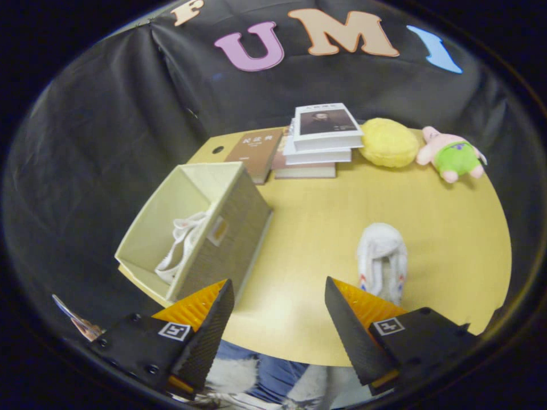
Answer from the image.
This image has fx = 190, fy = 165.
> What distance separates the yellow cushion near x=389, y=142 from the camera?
Around 35.6 centimeters.
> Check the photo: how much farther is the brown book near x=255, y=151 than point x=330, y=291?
43.9 centimeters behind.
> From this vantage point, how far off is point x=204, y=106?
About 86.1 centimeters from the camera.
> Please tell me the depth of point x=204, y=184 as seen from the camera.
It's roughly 40.5 centimeters from the lens.
